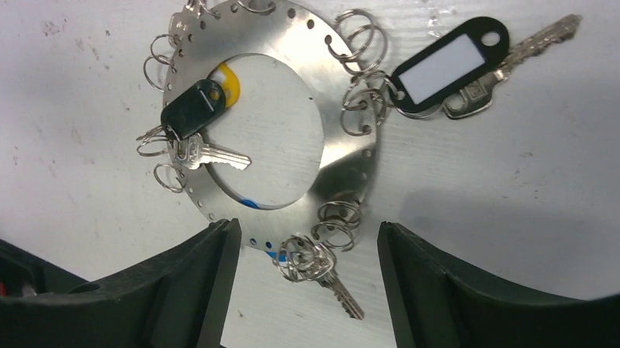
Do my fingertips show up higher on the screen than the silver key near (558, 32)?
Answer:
no
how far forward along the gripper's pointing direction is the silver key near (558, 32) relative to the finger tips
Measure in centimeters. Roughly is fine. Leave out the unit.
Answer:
4
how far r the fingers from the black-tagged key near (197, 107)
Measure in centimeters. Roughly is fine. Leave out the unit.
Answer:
10
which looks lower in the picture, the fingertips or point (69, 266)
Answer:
point (69, 266)
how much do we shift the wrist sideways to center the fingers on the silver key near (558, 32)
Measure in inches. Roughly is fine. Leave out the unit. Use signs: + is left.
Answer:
-4
